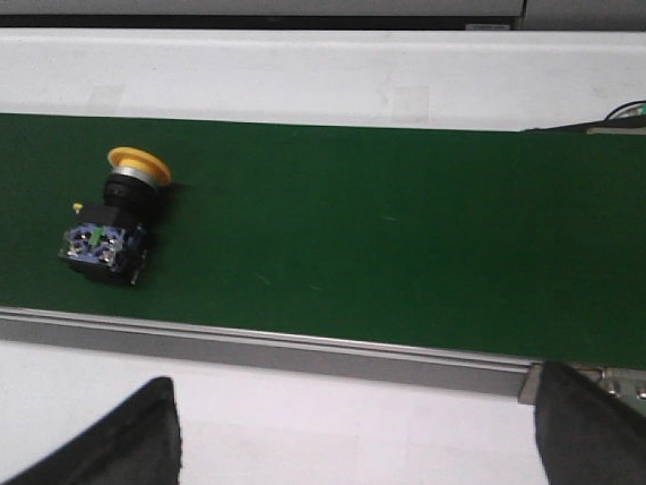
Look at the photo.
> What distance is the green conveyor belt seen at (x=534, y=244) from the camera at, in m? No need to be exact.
0.32 m.
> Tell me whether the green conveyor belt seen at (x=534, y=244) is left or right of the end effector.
Right.
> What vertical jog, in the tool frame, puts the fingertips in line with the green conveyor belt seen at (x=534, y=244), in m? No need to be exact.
Down: 0.03 m.
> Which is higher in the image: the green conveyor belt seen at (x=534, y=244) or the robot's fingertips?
The green conveyor belt seen at (x=534, y=244).
